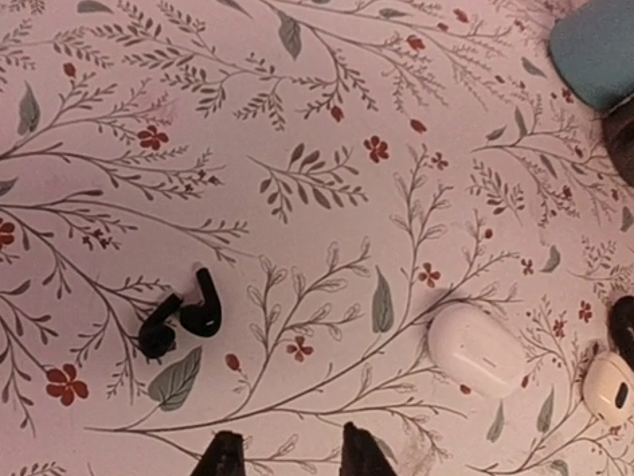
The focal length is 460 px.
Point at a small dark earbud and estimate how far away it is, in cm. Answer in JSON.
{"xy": [199, 318], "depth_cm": 19.4}
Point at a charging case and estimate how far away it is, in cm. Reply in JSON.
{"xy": [472, 347], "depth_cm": 21.5}
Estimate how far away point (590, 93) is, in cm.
35.0
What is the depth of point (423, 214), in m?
0.262
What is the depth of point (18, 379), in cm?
16.7
